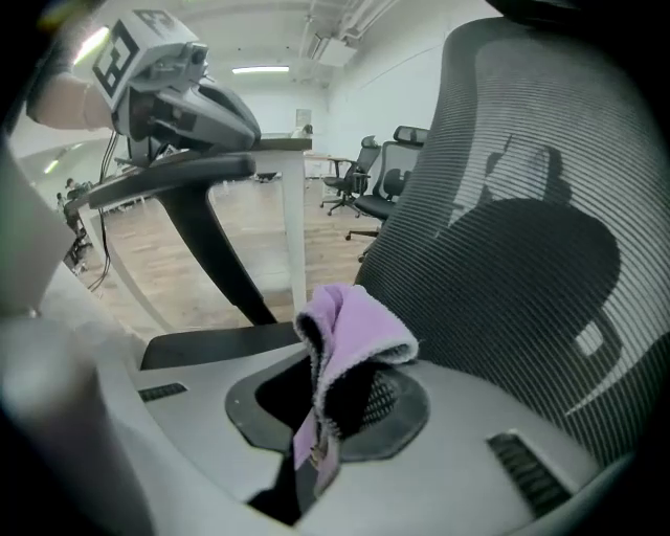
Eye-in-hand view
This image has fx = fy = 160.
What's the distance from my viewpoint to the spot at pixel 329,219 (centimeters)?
The camera is 193.7 cm from the spot at pixel 329,219.

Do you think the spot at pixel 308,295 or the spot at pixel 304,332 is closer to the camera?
Closer: the spot at pixel 304,332

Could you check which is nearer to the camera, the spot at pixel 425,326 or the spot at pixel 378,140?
The spot at pixel 425,326.

